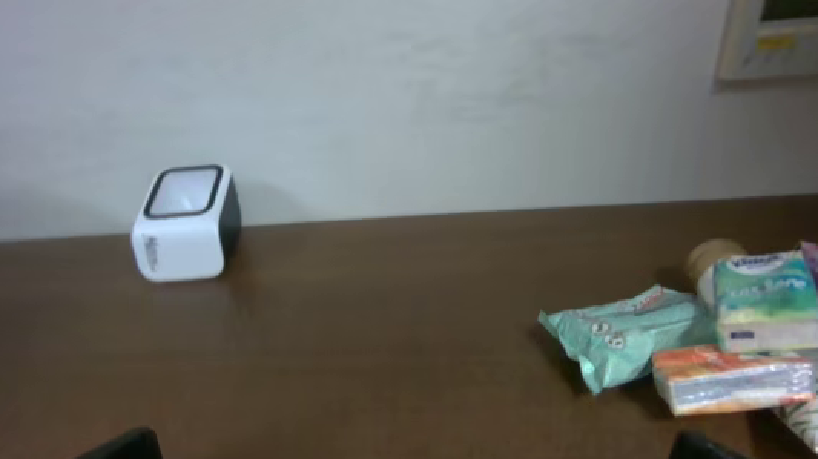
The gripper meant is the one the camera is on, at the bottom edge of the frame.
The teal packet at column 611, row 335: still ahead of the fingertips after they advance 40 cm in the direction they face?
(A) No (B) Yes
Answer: A
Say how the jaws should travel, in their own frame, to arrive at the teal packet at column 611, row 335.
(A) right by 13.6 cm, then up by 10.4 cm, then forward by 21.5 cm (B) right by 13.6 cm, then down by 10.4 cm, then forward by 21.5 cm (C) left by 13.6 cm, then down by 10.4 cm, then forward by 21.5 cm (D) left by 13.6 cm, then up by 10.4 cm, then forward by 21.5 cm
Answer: B
